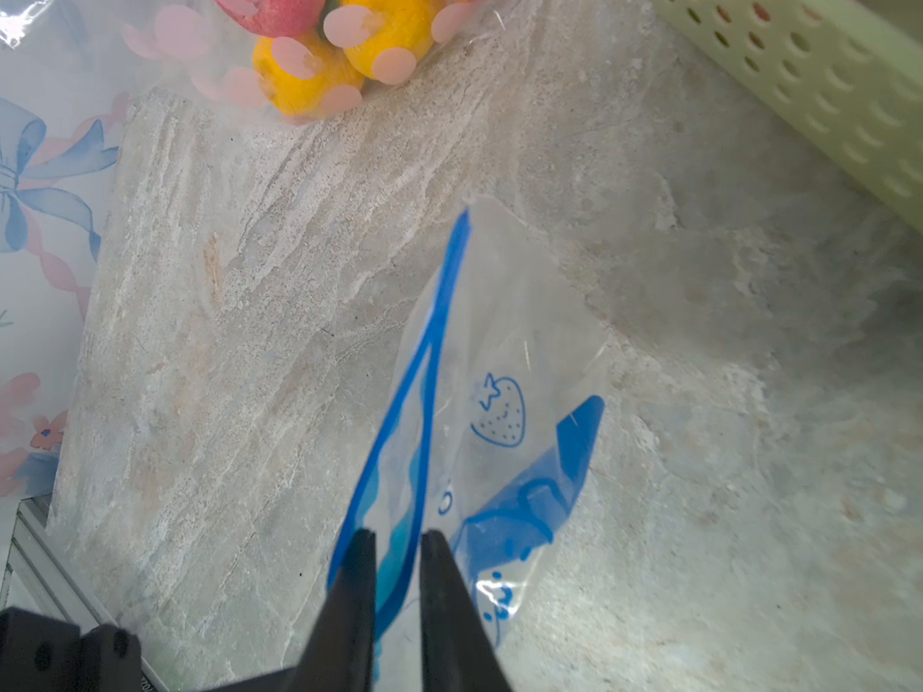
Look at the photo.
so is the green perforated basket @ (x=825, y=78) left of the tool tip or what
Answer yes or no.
No

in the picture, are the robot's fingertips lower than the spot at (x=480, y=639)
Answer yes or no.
No.

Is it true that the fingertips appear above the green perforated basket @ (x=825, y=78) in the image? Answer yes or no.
No.

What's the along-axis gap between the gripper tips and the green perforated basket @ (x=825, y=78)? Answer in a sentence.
Projected onto the approach axis, the distance from the fingertips to the green perforated basket @ (x=825, y=78) comes to 0.085m.

